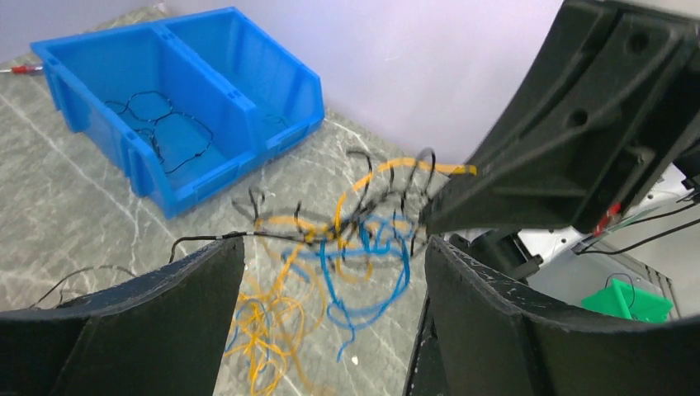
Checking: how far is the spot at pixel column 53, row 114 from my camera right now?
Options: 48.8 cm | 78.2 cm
48.8 cm

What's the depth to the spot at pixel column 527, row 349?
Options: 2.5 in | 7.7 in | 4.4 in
2.5 in

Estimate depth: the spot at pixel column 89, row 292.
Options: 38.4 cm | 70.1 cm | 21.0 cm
38.4 cm

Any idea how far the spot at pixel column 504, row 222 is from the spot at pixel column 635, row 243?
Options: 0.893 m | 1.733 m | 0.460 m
0.893 m

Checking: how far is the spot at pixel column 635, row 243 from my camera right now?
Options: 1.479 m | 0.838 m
0.838 m

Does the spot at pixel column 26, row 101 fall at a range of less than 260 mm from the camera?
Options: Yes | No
No

